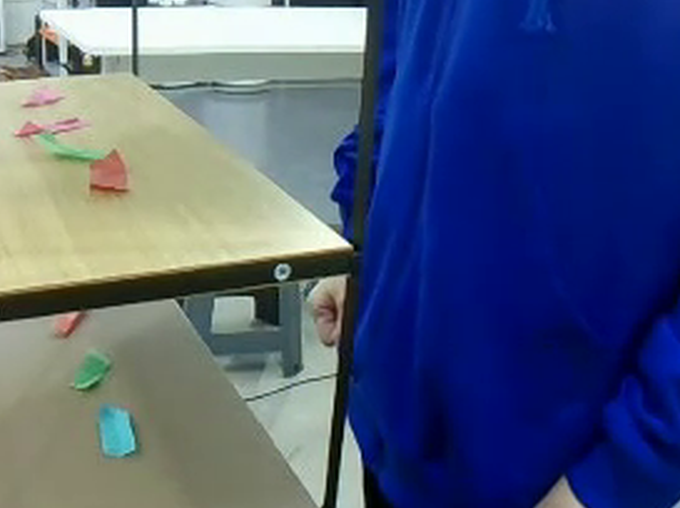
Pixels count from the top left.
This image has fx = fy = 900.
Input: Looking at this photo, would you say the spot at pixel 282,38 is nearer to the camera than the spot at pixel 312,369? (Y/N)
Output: Y
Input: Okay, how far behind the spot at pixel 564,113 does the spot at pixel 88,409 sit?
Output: Around 10.3 cm deeper.
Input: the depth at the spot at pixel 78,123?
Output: The depth is 57.3 cm.
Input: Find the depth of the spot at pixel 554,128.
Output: Around 46.0 cm.
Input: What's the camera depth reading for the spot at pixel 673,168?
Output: The depth is 43.2 cm.
